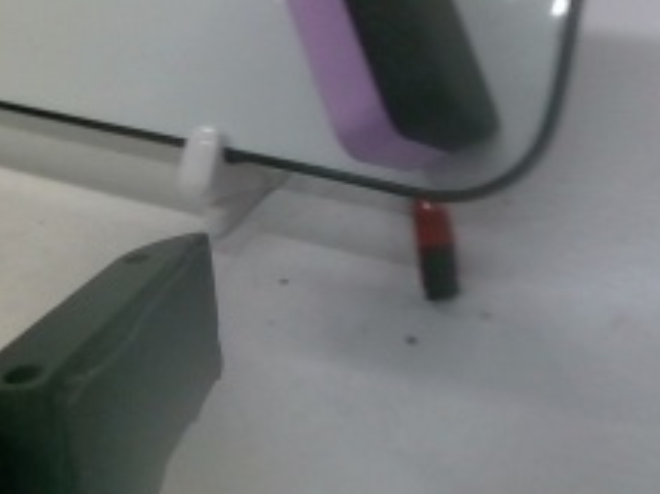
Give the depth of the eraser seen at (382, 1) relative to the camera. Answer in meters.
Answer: 0.154 meters
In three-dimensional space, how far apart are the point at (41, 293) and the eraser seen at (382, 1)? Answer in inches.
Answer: 5.5 inches
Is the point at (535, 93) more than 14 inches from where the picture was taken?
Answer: no
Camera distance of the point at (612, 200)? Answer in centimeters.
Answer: 21.0 centimeters
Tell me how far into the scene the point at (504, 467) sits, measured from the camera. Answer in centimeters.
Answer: 15.1 centimeters
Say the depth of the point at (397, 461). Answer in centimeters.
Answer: 15.8 centimeters
